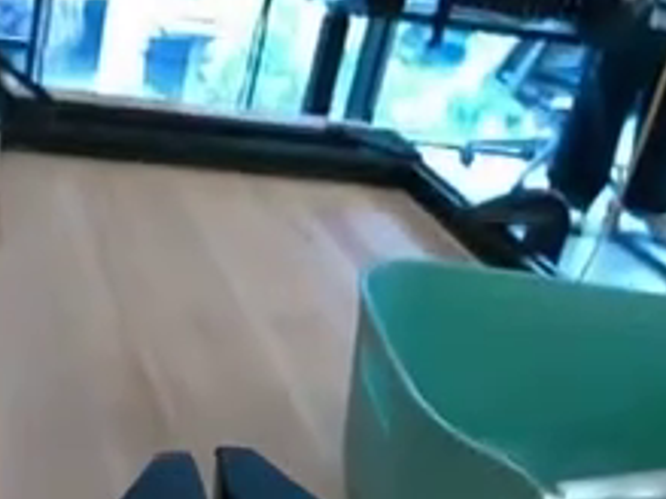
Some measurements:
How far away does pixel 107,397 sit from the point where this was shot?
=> Close to 40 centimetres.
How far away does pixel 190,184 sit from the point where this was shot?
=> Close to 69 centimetres.
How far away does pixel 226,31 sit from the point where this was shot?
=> Close to 351 centimetres.
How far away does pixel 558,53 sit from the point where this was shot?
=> Close to 353 centimetres.
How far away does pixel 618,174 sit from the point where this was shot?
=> Close to 354 centimetres.
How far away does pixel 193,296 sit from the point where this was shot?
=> Close to 52 centimetres.
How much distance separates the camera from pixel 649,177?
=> It's about 357 centimetres away.
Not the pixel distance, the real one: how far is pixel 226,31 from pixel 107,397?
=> Best guess: 323 centimetres.
